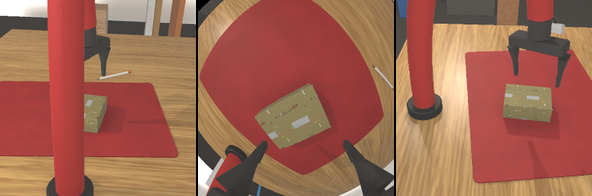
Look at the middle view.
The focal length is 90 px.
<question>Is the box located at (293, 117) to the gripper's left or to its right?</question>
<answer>left</answer>
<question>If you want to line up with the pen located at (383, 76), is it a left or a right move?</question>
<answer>right</answer>
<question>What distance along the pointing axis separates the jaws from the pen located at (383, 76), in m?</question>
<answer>0.113 meters</answer>
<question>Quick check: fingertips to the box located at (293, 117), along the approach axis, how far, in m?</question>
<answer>0.055 meters</answer>
